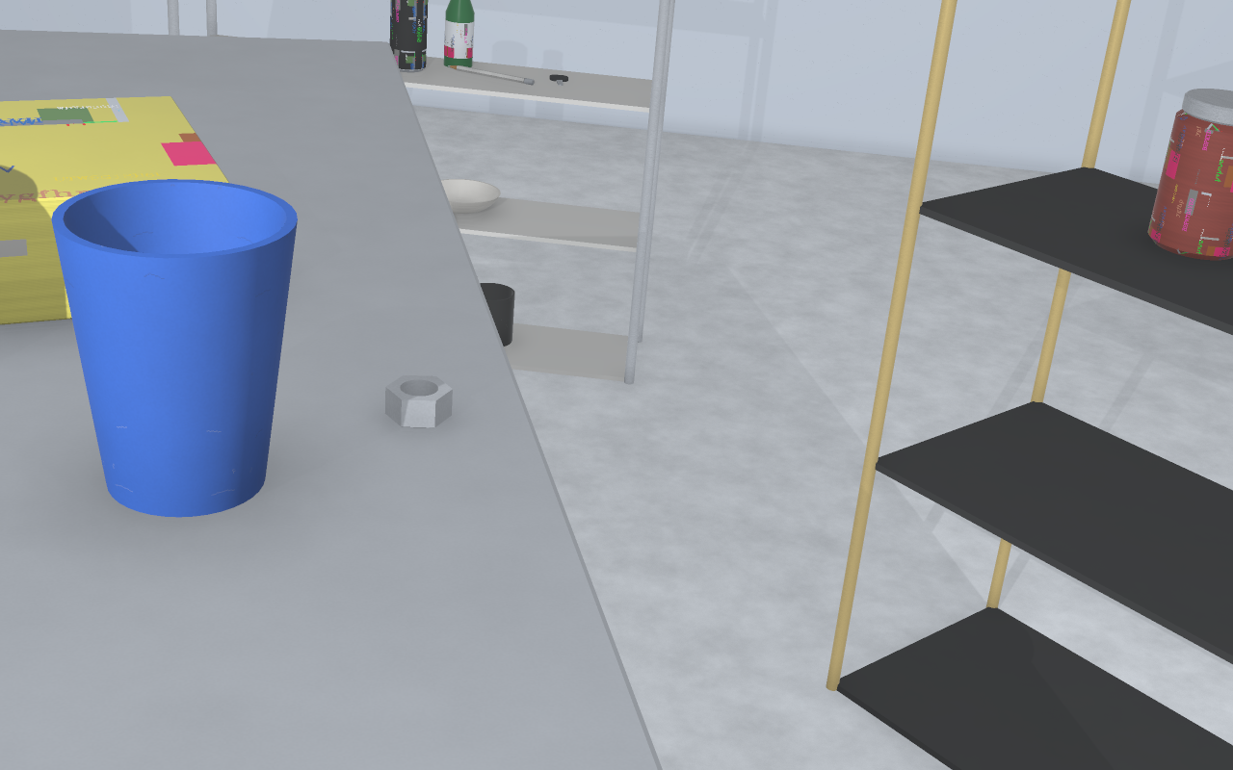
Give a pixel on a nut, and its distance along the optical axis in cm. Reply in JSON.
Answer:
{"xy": [418, 401], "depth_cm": 51.2}

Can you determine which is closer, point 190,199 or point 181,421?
point 181,421

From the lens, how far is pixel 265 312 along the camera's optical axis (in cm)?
43.5

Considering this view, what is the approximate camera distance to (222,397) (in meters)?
0.437

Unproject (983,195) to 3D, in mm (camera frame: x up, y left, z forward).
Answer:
(183, -356, 1512)

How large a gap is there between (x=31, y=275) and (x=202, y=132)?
10.07 inches

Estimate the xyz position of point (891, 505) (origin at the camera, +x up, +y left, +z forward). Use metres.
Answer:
(-0.162, -0.369, 2.091)

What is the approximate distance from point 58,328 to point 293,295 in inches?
3.53

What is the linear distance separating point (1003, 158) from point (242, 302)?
338.5 centimetres

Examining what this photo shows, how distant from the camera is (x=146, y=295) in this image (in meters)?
0.414

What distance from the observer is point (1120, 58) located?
11.487ft

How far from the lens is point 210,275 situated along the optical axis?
41.5 centimetres

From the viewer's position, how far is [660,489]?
2.079 meters

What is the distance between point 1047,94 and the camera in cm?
355.0

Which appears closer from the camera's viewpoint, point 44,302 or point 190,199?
point 190,199

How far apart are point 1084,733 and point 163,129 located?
131.4cm

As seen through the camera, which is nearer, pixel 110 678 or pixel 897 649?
pixel 110 678

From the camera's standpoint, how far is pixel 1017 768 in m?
1.589
